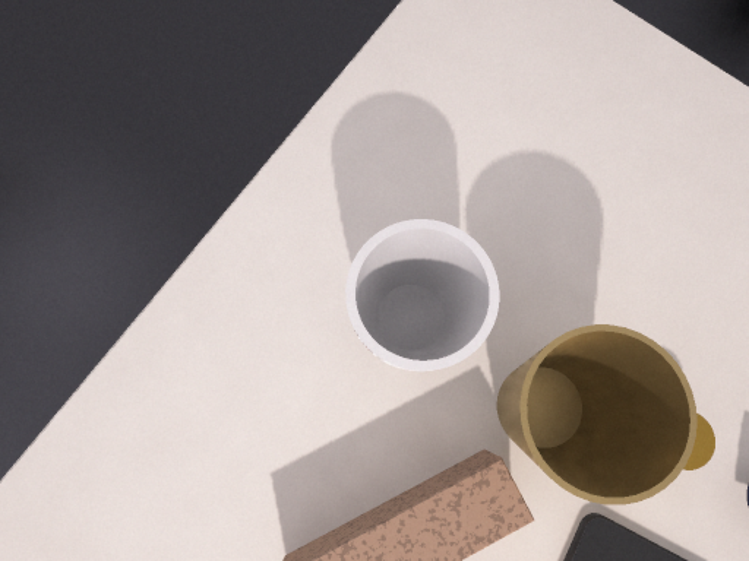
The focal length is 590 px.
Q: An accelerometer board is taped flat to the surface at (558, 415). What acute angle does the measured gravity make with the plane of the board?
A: 90°.
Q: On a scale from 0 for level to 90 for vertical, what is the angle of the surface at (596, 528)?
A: 2°.
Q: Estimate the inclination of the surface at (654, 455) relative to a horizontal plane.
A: 84°.
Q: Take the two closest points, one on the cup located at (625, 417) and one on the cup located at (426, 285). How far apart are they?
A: 2 cm.
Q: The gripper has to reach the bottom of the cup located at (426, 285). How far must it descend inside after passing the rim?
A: 9 cm.
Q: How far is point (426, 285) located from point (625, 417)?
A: 13 cm.
